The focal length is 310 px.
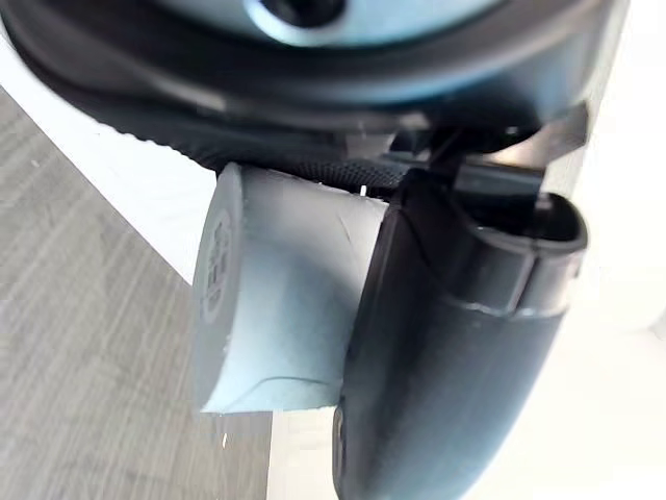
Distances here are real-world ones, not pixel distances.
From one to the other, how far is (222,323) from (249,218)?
0.027 meters

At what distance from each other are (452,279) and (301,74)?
0.038 meters

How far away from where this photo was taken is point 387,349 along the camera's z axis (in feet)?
0.212

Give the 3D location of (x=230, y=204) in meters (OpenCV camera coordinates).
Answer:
(-0.031, -0.016, 0.085)

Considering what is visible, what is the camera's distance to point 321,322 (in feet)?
0.263

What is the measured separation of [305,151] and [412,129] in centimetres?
2.0

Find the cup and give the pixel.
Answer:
(270, 302)

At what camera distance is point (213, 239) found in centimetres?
9.5

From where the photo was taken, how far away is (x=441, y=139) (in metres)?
0.057

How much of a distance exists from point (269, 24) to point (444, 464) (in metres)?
0.087

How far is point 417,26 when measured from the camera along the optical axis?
0.147ft

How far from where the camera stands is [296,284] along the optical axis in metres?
0.079

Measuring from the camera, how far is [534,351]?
5.8 centimetres

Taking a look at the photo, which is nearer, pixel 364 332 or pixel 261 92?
pixel 261 92

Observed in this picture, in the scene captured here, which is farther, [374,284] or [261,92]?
[374,284]

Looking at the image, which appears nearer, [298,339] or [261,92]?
[261,92]

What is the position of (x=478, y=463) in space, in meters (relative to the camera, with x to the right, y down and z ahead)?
(0.028, 0.042, 0.068)

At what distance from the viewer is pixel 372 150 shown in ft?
0.204
